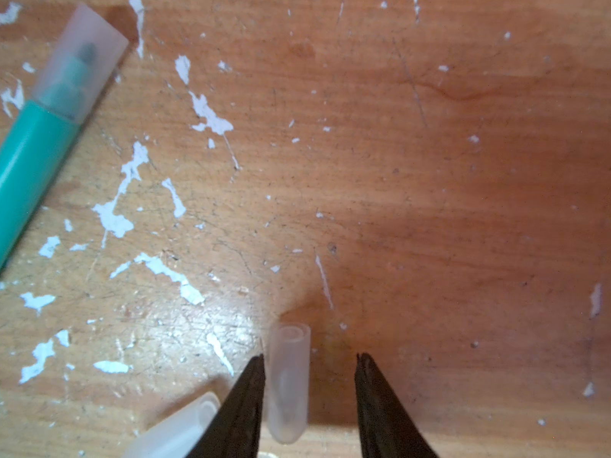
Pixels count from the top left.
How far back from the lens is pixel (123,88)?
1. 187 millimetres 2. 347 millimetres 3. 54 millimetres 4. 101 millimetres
4. 101 millimetres
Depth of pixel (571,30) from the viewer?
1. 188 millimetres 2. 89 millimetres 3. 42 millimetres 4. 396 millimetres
2. 89 millimetres
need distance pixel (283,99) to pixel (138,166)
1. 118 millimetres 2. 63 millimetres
2. 63 millimetres
